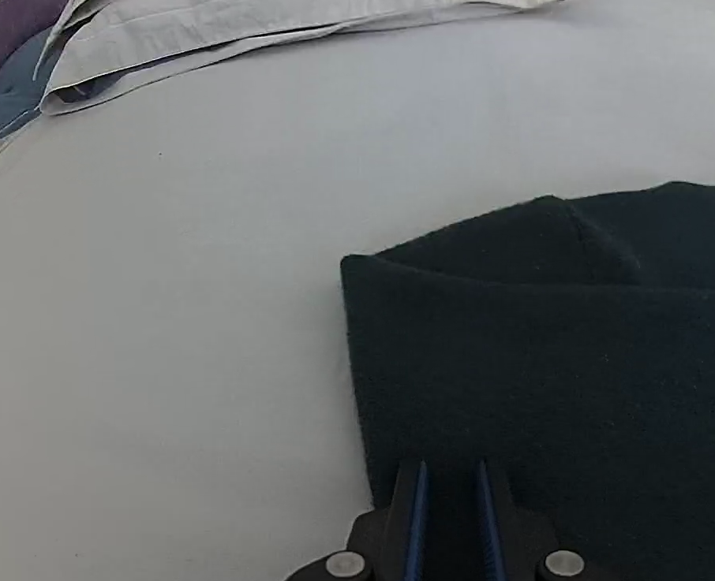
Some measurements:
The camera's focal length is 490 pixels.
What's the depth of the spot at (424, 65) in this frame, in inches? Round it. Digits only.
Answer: 13
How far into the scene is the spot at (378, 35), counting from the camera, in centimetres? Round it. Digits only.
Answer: 41
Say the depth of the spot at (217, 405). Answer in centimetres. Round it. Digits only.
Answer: 14
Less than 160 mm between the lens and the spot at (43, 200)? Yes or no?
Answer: No
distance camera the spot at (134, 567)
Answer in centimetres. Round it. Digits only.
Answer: 11
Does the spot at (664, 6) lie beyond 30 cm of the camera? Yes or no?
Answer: Yes
